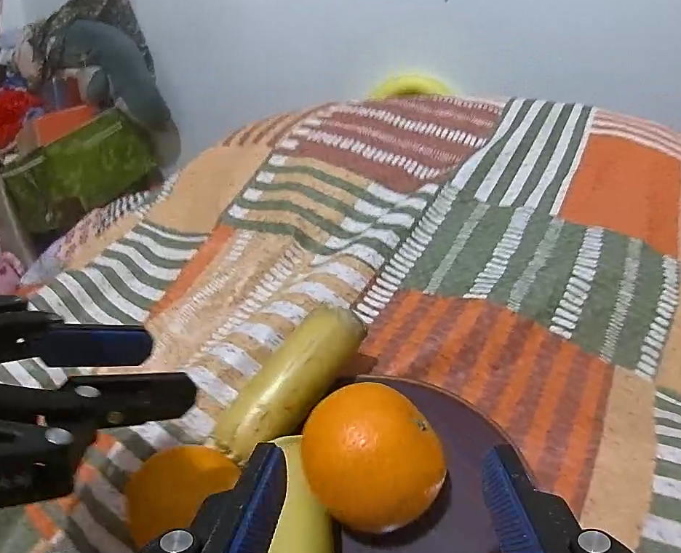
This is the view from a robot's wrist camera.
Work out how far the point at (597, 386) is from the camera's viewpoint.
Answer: Roughly 0.245 metres.
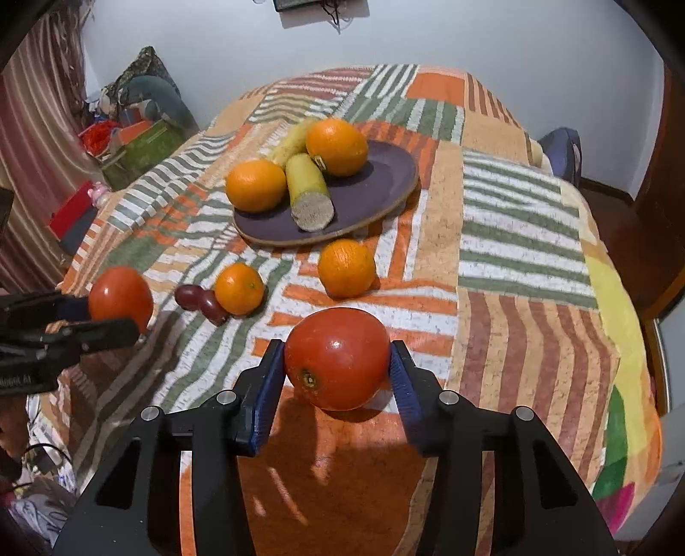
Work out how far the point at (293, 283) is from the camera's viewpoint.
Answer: Roughly 0.187 metres.
